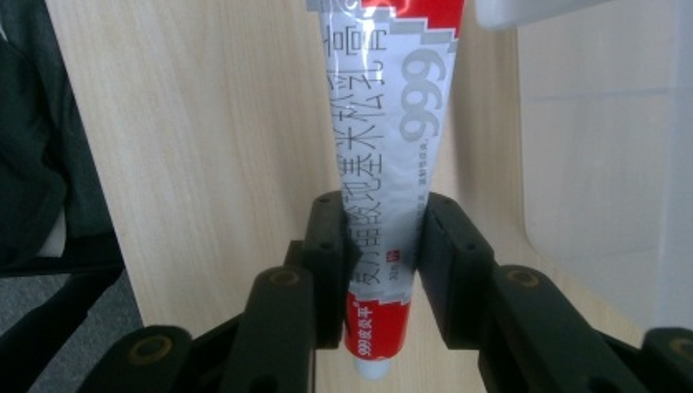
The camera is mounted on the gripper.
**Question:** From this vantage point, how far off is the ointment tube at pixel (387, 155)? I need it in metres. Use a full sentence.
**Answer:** In camera coordinates, the ointment tube at pixel (387, 155) has a depth of 0.075 metres.

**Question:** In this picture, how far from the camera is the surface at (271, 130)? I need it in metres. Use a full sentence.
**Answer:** From where the picture was taken, the surface at (271, 130) is about 0.181 metres away.

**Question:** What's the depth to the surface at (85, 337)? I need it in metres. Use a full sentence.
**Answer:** Seen from the camera, the surface at (85, 337) lies at a depth of 0.889 metres.

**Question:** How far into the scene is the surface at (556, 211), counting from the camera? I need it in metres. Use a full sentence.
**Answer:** From the look of it, the surface at (556, 211) is 0.202 metres from the camera.

